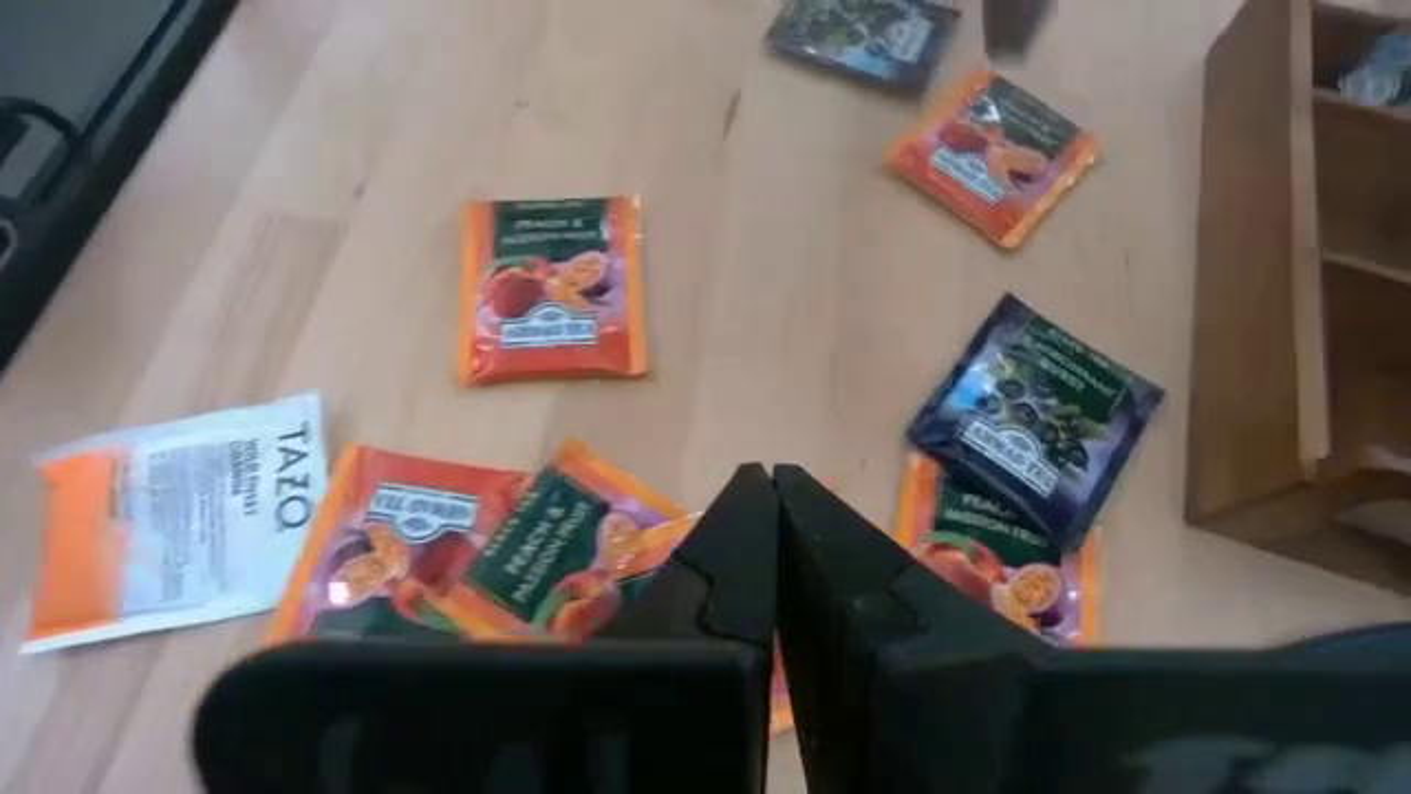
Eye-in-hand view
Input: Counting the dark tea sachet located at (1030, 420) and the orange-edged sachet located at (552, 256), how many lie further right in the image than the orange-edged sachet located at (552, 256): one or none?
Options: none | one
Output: one
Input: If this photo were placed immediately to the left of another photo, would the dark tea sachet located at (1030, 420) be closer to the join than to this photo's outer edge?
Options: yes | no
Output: yes
